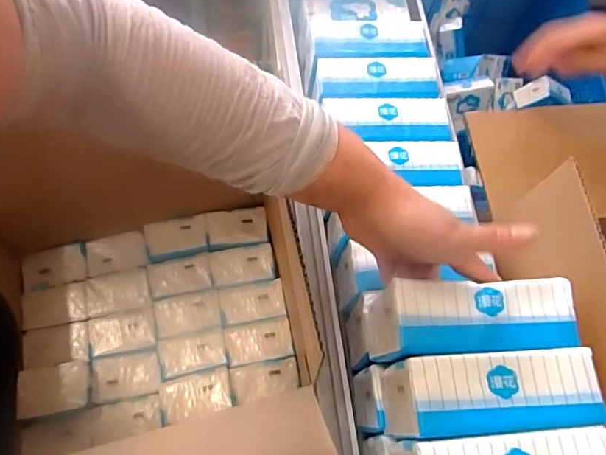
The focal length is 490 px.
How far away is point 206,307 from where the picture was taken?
633 millimetres

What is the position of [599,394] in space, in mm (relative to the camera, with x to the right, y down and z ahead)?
(211, 120, 362)

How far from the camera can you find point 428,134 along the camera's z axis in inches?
21.66

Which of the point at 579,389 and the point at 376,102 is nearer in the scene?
the point at 579,389

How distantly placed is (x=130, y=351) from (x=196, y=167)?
14.06 inches

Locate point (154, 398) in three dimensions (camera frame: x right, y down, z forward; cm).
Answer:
(-18.4, 21.1, 58.1)

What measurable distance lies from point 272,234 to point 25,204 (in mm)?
315

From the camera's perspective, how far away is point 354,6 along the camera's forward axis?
0.646 metres

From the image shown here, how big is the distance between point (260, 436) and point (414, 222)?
0.786ft

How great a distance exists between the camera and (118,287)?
63.8 cm

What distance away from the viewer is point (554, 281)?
1.305ft

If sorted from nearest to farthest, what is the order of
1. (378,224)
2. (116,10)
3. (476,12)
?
(116,10)
(378,224)
(476,12)

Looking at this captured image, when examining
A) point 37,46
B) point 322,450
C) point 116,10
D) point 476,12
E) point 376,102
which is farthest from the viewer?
point 476,12

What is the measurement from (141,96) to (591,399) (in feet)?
1.218

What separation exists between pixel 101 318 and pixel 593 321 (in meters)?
0.543

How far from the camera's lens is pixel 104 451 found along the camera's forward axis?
1.407 feet

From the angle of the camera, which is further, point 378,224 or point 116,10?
point 378,224

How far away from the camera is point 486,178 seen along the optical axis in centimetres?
59.5

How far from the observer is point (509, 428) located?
350mm

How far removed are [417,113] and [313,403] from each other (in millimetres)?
331

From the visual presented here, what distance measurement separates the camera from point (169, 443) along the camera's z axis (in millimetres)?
432

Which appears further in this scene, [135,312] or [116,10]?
[135,312]

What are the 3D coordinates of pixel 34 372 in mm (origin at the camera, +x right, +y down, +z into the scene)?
(-332, 179, 571)
